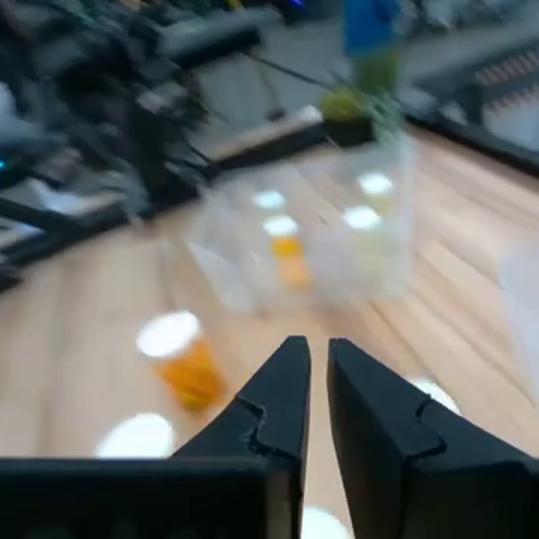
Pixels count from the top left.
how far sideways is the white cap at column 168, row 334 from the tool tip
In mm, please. About 87 millimeters to the left.
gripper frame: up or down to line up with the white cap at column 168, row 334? Shift down.
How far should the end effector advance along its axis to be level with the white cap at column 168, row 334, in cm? Looks like 21.0 centimeters.
